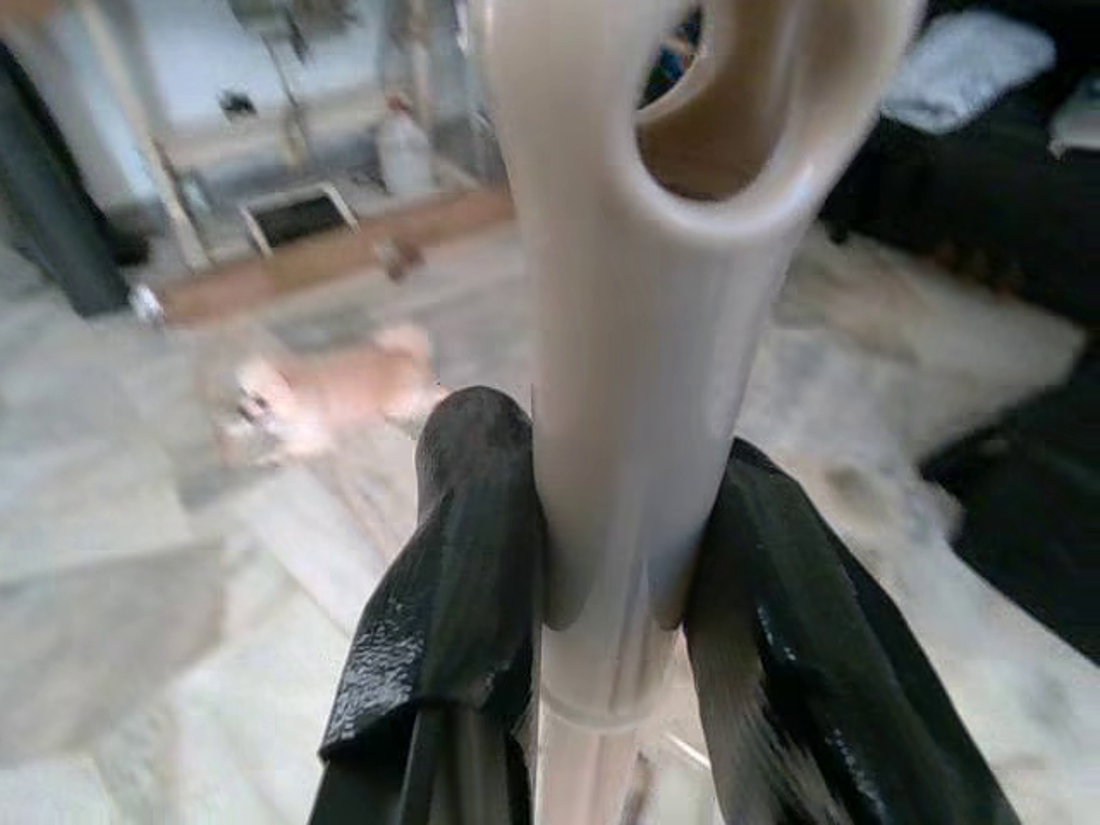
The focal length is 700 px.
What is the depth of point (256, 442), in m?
1.199
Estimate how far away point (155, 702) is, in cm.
87.0
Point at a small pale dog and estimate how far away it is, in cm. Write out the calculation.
Position in the image: (296, 403)
Opposite edges: (234, 416), (433, 374)
Span in the image = √((433 - 234)² + (416 - 374)²) = 203 px
True span ≈ 35.9 cm
Distance = focal length · true span / span in the image = 700 · 35.9 / 203 = 123.8 cm
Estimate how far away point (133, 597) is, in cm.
97.6
